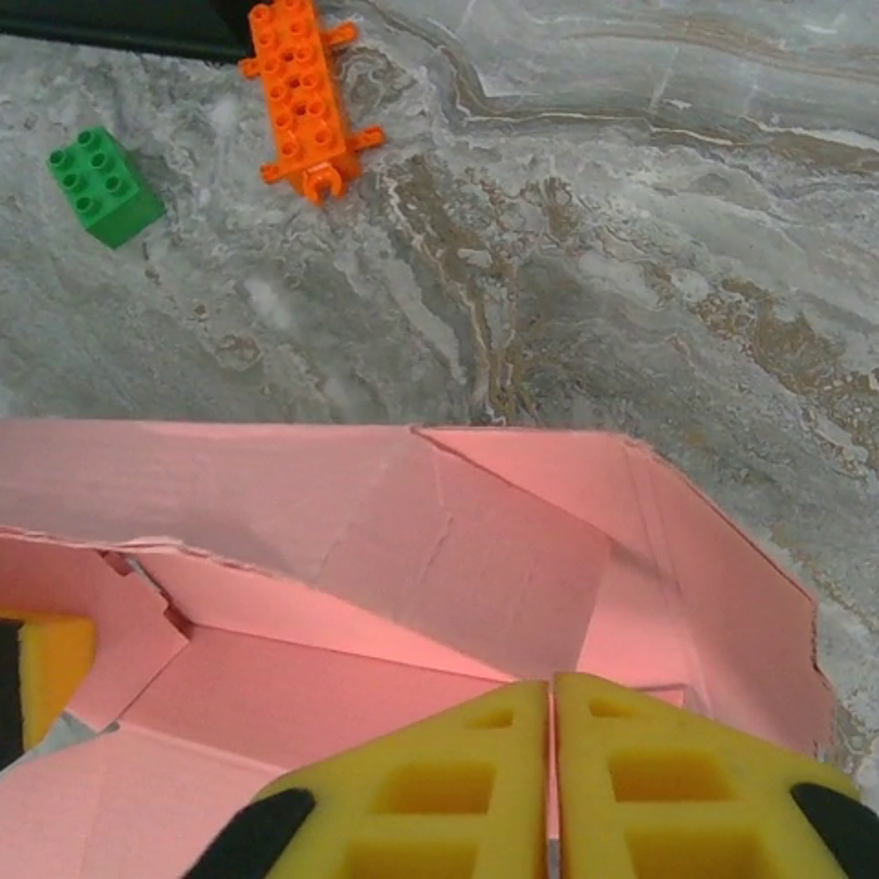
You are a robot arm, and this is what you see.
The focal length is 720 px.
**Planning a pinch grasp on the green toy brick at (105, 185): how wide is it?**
Best guess: 33 mm.

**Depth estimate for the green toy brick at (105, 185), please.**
It's roughly 327 mm from the lens.

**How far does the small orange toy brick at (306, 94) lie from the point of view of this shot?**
Close to 326 mm.

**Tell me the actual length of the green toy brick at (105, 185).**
I'd guess 52 mm.

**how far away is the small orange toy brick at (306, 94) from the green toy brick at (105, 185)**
About 102 mm apart.

